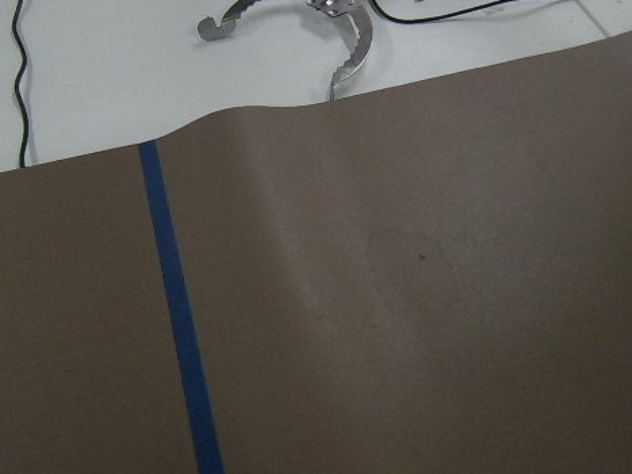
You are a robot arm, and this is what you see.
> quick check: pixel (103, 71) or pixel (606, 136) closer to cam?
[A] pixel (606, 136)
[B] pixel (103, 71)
[A] pixel (606, 136)
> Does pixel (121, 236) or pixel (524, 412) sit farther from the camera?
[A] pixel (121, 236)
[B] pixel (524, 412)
[A] pixel (121, 236)
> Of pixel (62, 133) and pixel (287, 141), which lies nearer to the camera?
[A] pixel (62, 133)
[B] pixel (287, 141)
[B] pixel (287, 141)
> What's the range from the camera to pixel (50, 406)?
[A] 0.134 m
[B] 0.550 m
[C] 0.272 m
[C] 0.272 m
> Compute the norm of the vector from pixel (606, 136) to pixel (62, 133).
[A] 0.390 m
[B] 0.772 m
[A] 0.390 m
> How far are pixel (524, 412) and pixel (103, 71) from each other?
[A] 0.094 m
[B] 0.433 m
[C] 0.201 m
[B] 0.433 m
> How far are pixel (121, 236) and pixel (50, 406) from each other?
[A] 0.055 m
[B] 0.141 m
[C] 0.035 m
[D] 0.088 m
[D] 0.088 m
